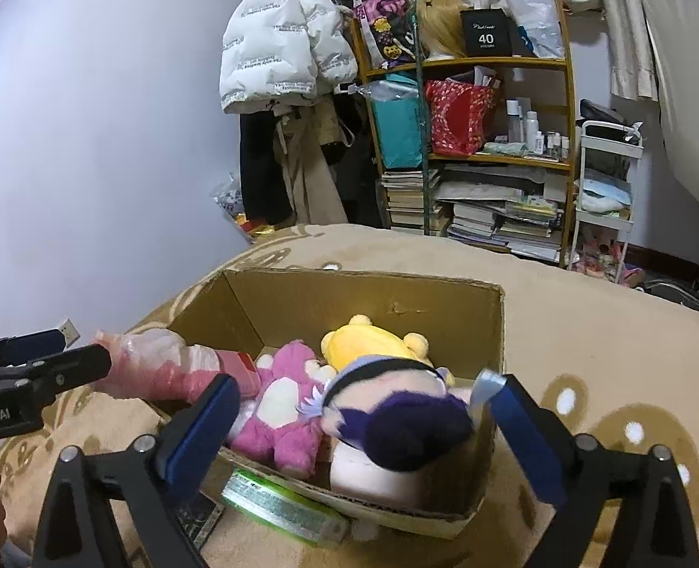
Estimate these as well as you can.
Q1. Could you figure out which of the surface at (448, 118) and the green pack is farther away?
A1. surface at (448, 118)

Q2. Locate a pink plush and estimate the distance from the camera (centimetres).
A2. (281, 419), 20.9 cm

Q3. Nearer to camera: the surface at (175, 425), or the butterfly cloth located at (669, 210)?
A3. Butterfly cloth not found.

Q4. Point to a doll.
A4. (397, 408)

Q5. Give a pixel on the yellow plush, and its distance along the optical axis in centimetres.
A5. (367, 343), 21.7 cm

